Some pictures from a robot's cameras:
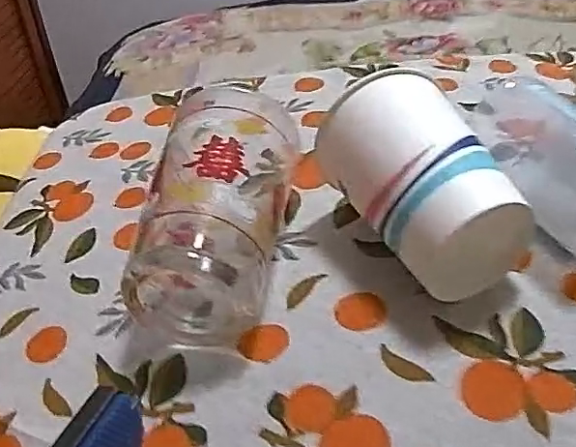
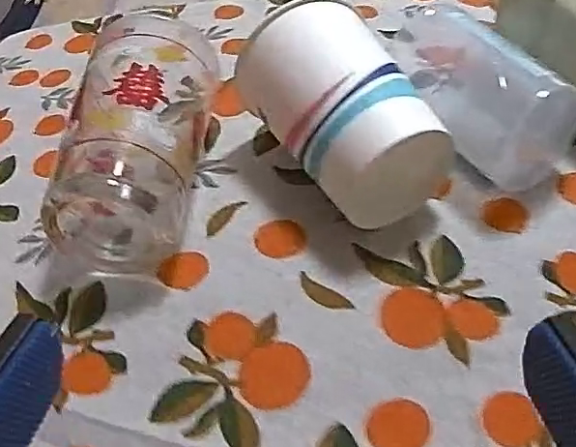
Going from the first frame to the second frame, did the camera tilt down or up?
down
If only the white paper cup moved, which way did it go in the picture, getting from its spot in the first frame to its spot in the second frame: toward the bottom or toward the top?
toward the top
